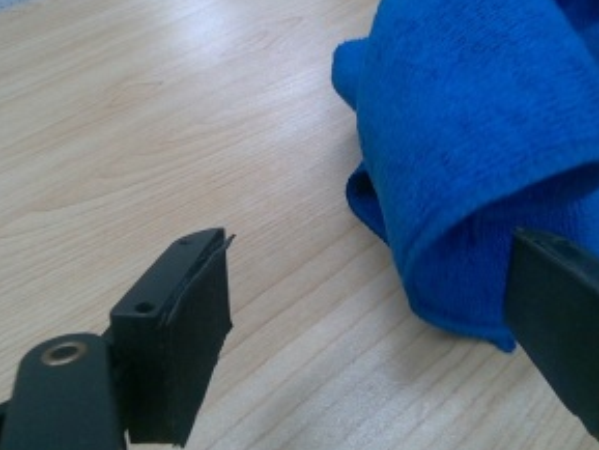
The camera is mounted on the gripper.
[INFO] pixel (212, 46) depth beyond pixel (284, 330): 127 millimeters
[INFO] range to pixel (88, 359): 66 millimeters
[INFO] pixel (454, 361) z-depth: 134 millimeters
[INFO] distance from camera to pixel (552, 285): 81 millimeters
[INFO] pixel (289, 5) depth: 298 millimeters
